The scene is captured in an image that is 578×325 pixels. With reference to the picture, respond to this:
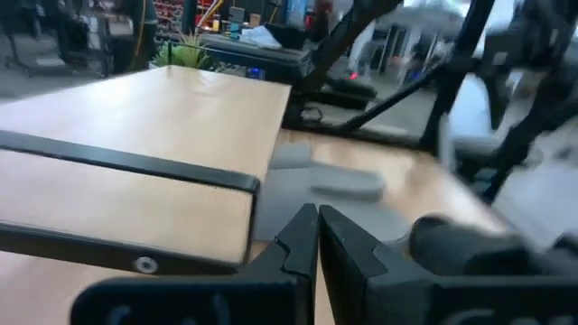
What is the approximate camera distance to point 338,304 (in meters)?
0.078

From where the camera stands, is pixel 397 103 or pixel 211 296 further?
pixel 397 103

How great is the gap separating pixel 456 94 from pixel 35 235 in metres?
0.721

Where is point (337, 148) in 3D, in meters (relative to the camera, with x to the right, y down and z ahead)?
(0.087, -0.032, 0.558)

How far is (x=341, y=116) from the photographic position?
74.6cm

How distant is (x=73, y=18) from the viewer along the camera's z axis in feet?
10.976

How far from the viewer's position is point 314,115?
2.326 feet

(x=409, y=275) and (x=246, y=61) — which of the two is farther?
(x=246, y=61)

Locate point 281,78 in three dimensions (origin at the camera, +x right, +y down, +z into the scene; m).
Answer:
(-0.033, -0.286, 0.958)

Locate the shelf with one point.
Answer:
(154, 117)

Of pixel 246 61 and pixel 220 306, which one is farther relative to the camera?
pixel 246 61

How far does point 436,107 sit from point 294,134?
332mm

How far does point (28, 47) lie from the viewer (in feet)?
10.559

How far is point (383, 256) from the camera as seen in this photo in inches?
2.58

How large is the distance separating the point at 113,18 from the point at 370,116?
3.970 m

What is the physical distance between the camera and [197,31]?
105.4cm

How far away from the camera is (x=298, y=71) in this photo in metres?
0.672

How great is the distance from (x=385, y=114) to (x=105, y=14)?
3.987 m
